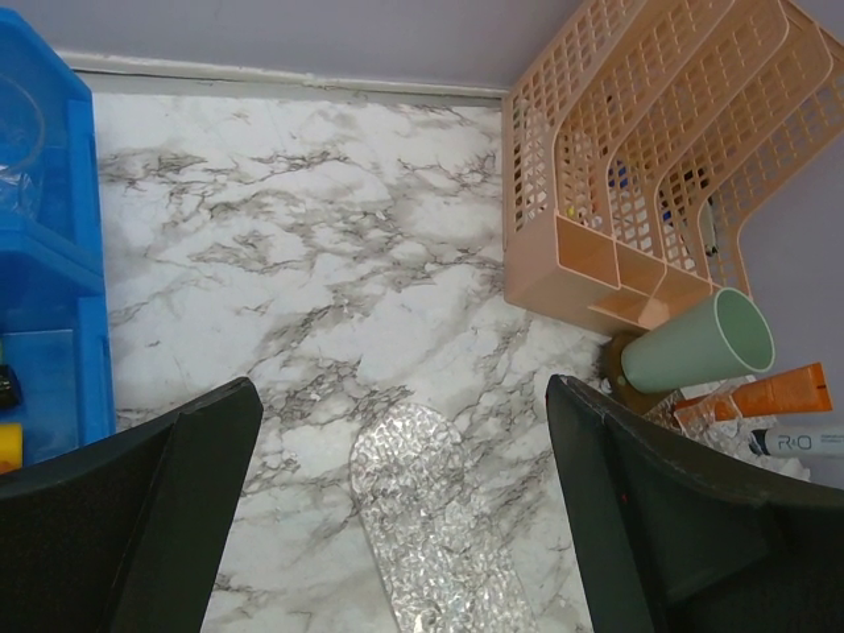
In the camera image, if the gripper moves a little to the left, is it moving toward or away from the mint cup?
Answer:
Away from.
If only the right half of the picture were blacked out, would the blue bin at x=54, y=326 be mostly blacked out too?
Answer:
No.
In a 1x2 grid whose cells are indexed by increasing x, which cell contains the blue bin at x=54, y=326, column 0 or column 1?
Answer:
Column 0.
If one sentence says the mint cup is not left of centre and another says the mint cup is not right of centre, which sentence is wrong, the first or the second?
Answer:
The second.
